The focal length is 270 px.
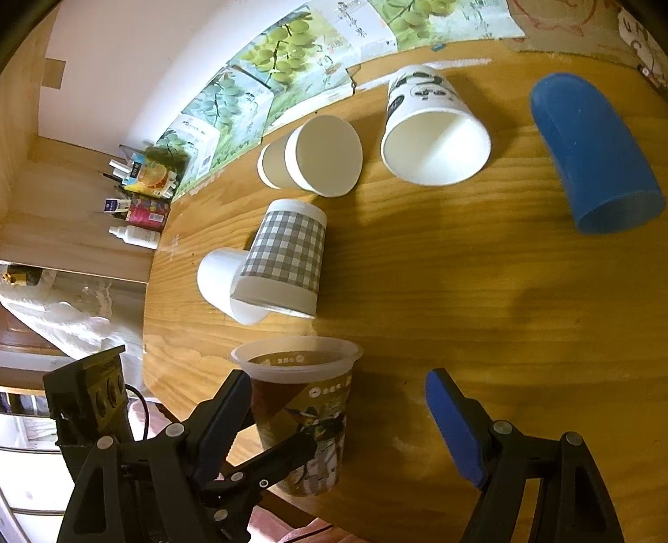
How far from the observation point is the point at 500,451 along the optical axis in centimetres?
5.6

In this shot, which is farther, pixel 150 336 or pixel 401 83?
pixel 150 336

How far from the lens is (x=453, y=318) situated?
0.166m

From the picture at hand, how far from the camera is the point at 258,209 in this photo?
0.315 meters

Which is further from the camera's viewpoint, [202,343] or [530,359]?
[202,343]

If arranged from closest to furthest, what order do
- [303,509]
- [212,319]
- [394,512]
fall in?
[394,512], [303,509], [212,319]

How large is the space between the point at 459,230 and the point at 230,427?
0.177 m

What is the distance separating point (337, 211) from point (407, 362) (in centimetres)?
14.0

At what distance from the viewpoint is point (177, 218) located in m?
0.494

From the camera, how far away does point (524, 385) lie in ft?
0.419

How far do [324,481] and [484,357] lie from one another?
0.451 feet

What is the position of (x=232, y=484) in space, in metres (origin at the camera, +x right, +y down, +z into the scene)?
(-0.050, 0.100, 0.095)

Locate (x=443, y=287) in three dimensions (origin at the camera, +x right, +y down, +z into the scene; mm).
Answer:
(74, 10, 174)

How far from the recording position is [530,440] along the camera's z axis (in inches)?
2.34

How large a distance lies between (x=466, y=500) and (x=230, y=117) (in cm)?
60.4

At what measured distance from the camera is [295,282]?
190mm

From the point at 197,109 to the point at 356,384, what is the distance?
501mm

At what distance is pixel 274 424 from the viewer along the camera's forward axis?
13.8 cm

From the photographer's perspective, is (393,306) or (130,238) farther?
(130,238)

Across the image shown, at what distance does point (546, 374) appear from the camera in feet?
0.396

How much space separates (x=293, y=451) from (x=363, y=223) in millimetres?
175

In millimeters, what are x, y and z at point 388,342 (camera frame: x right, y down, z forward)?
(39, 50, 189)

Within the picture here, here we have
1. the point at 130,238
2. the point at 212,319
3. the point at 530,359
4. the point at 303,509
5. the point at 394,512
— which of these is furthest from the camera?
the point at 130,238
